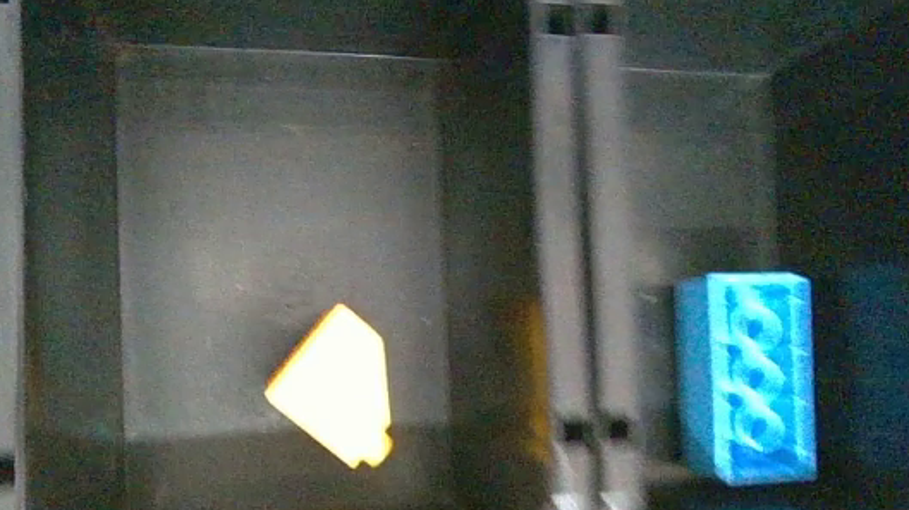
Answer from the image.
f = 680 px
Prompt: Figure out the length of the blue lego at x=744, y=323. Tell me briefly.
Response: 6.6 centimeters, roughly.

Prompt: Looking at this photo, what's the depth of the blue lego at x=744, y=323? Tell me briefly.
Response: 21.6 centimeters or so.

